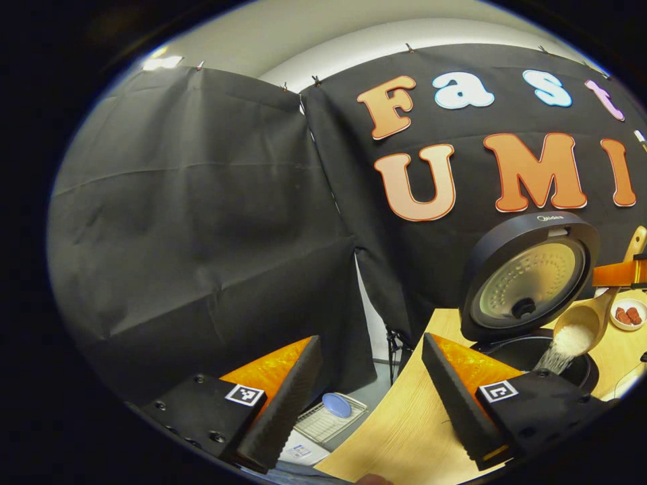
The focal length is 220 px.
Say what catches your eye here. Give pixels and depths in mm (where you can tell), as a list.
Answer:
- open black rice cooker (527, 283): 195 mm
- tipped bowl spilling white rice (557, 352)
- pale wooden spoon (582, 329)

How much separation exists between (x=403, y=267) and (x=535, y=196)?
0.69 metres

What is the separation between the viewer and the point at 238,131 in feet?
2.19

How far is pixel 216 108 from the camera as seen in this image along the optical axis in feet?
1.96

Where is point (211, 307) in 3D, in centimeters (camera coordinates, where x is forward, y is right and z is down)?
(49.7, -30.4, 18.9)

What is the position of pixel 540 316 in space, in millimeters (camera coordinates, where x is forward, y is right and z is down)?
(206, 362, 150)

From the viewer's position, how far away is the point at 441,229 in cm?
72.3

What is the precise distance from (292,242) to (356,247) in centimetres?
37.9

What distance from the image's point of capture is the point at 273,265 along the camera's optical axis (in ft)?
2.25

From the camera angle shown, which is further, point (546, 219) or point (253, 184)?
point (253, 184)

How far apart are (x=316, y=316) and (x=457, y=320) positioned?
534mm

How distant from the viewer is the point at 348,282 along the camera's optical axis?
99.8 cm

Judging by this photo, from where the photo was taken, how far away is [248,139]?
0.70 m

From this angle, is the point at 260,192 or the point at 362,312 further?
the point at 362,312

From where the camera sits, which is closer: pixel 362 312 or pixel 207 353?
pixel 207 353

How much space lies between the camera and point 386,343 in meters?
1.14

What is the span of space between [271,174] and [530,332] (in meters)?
0.92

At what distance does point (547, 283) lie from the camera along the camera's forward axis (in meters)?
0.18
